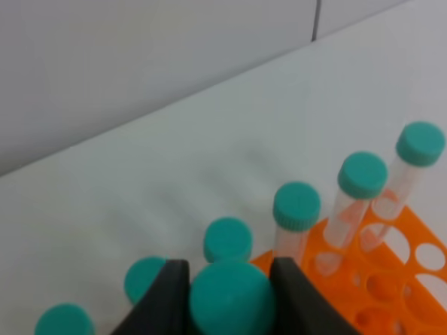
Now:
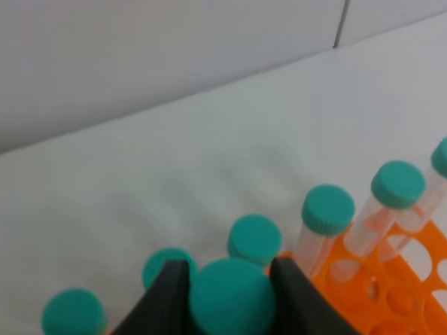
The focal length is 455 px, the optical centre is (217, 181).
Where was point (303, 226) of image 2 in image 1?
[276, 225]
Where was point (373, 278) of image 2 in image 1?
[355, 269]
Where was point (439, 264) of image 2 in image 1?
[416, 249]
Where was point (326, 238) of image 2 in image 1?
[300, 234]
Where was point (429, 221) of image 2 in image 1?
[405, 208]
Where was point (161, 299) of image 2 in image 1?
on the gripper
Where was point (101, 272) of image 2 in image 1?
[99, 288]
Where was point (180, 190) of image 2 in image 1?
[170, 202]
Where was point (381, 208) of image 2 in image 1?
[352, 200]
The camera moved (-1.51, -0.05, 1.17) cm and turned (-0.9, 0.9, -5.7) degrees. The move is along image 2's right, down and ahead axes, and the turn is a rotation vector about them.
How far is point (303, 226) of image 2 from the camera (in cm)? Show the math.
In image 1: (276, 225)
Lens distortion: small
With the camera's turn undone = (276, 225) rotated by (0.9, -0.9, 5.7) degrees = (264, 223)
Disparity in x = 264 - 303 = -39 px
Pixels from centre = 264 - 217 = 47 px
Depth = (focal length * move right - pixels from centre * move ahead) / disparity = (455 * (-1.51) - 47 * 1.17) / (-39) = (-687.05 - 54.99) / (-39) = -742.04 / (-39) = 19.0 cm
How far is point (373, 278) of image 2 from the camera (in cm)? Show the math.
In image 1: (355, 269)
Lens distortion: small
With the camera's turn undone = (355, 269) rotated by (0.9, -0.9, 5.7) degrees = (338, 274)
Disparity in x = 338 - 373 = -35 px
Pixels from centre = 338 - 217 = 121 px
Depth = (focal length * move right - pixels from centre * move ahead) / disparity = (455 * (-1.51) - 121 * 1.17) / (-35) = (-687.05 - 141.57) / (-35) = -828.62 / (-35) = 23.7 cm
